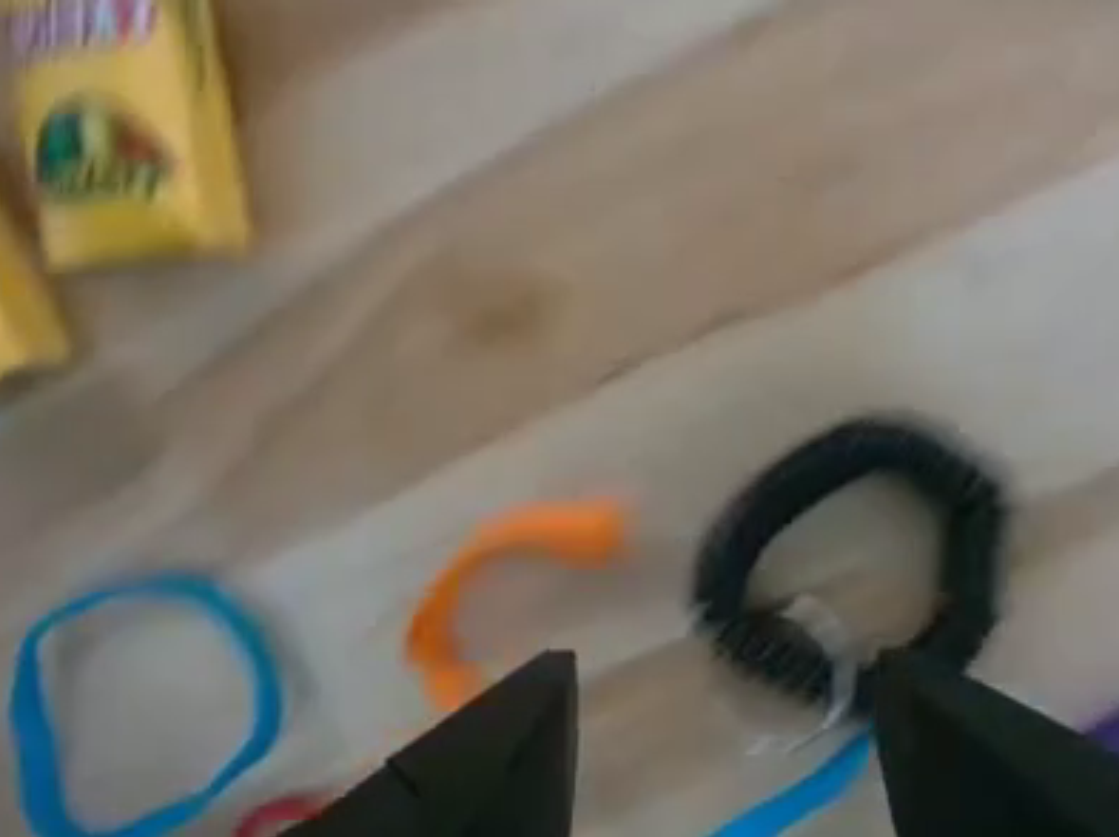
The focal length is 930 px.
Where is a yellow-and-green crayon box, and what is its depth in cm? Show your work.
Location: (132, 155)
Edge pixels: (24, 141), (229, 108)
Span in the image = sqrt((229 - 24)**2 + (141 - 108)**2) = 208 px
Actual span ~ 3.1 cm
Depth = focal length * actual span / span in the image = 930 * 3.1 / 208 = 13.9 cm
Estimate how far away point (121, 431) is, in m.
0.17
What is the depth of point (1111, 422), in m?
0.14
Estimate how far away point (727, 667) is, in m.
0.16
